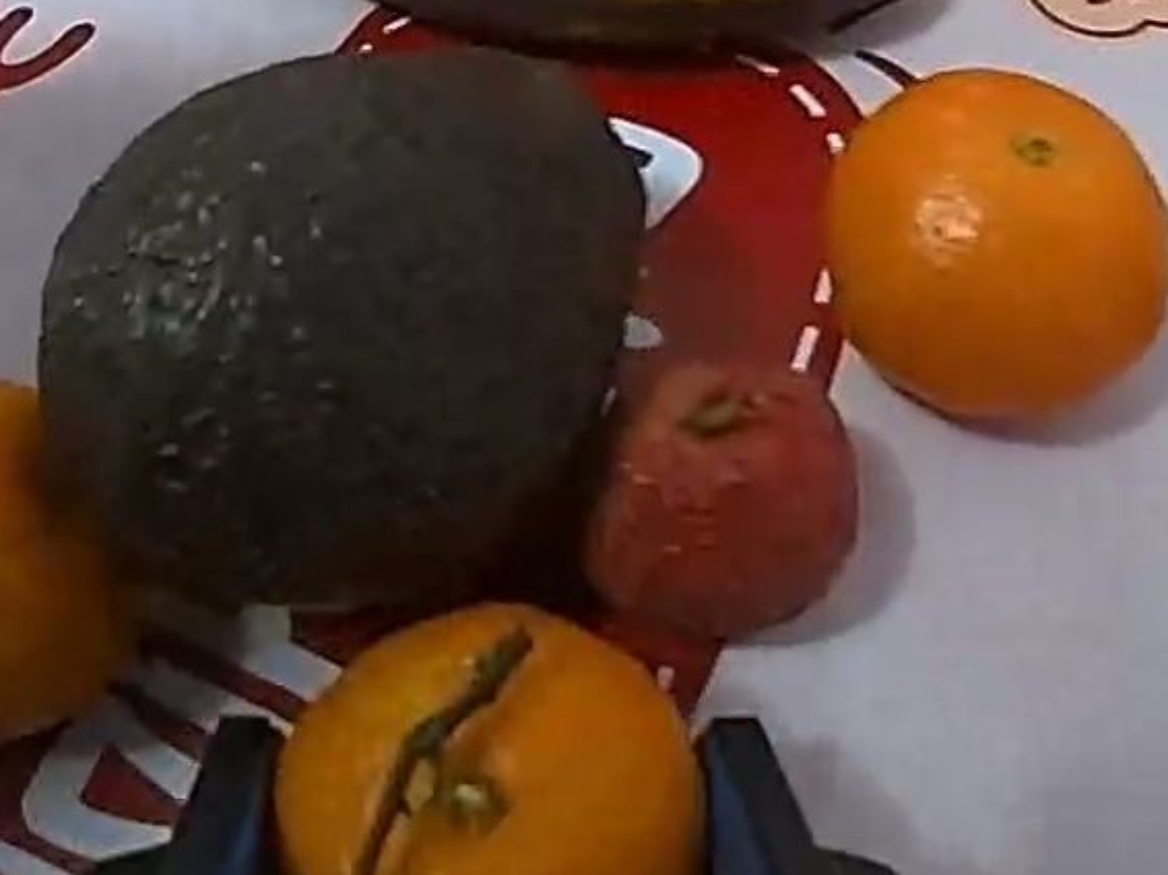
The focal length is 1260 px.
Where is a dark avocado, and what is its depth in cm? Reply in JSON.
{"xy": [329, 337], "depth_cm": 11.3}
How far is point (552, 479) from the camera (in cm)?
13.0
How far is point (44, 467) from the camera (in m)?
0.124
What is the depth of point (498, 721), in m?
0.103
